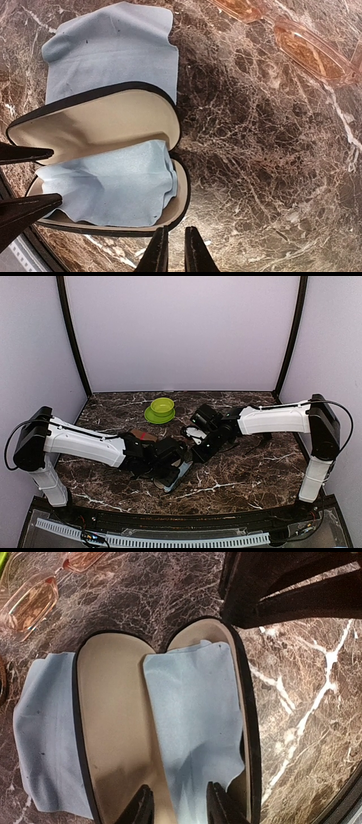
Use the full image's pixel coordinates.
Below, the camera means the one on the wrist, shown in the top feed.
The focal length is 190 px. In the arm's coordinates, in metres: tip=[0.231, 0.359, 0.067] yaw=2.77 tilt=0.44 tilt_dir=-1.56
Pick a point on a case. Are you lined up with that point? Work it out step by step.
Case: at (114, 121)
Spot straight below the gripper: (181, 221)
Gap right in the picture ≈ -0.048 m
Gap up in the picture ≈ 0.061 m
Picture right, in the arm's axes = (cos(yaw), sin(yaw)) = (cos(2.77), sin(2.77)) = (-0.932, 0.363)
Picture up, in the arm's axes = (-sin(yaw), cos(yaw)) = (-0.363, -0.932)
Move = gap right × picture right + gap up × picture up = -0.048 × (-0.932, 0.363) + 0.061 × (-0.363, -0.932) = (0.023, -0.074) m
New position = tip + move = (0.231, 0.359) + (0.023, -0.074) = (0.254, 0.285) m
Distance to move = √(0.023² + (-0.074)²) = 0.077 m
Lined up (within 0.02 m)? 0.077 ≥ 0.02, so no
